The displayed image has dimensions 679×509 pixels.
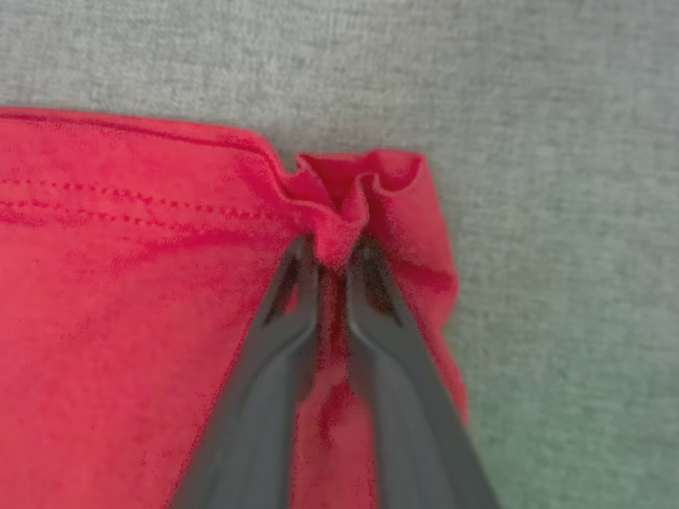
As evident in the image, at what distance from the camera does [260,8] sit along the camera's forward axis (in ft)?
0.34

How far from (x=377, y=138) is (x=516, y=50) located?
0.03 metres

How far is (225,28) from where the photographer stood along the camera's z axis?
10.3 centimetres

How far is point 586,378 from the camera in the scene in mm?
99

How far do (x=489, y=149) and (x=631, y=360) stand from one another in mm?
48

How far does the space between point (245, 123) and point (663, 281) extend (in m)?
0.09

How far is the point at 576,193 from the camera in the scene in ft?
0.32

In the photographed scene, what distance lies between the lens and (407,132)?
101mm

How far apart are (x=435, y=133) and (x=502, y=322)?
0.04m

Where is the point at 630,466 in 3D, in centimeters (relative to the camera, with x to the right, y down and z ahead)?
(5.5, 4.0, 9.9)

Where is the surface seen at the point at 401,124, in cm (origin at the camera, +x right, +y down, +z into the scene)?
(1.3, -2.6, 10.1)

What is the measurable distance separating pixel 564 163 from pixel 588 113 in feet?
0.04

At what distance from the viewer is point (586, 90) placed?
9.8cm

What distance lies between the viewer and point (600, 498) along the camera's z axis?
3.91 inches

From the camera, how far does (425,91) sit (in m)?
0.10

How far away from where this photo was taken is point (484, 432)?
101 millimetres

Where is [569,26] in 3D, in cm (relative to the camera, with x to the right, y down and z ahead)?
(4.5, -4.5, 9.8)
